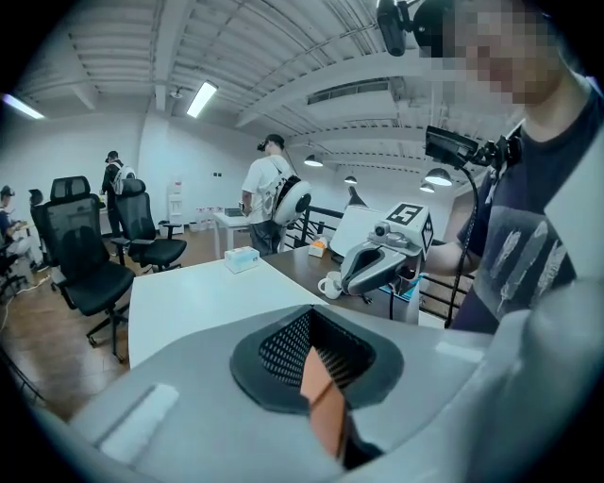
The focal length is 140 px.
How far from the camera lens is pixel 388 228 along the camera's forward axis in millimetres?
220

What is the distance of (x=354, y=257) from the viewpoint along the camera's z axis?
219mm

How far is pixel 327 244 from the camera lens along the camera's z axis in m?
0.984

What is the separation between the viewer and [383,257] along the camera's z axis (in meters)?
0.199

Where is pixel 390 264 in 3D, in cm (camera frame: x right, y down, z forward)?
(12.3, 3.4, 18.3)

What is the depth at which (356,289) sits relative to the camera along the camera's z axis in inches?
7.01

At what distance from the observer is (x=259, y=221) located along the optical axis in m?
1.100

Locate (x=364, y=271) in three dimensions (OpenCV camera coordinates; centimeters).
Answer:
(8.5, 4.3, 18.8)

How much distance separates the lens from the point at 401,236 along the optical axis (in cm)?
20.2

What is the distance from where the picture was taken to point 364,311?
48.1 cm

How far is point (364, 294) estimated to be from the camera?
1.838ft

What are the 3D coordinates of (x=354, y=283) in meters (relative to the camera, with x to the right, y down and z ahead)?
(0.066, 0.056, 0.177)
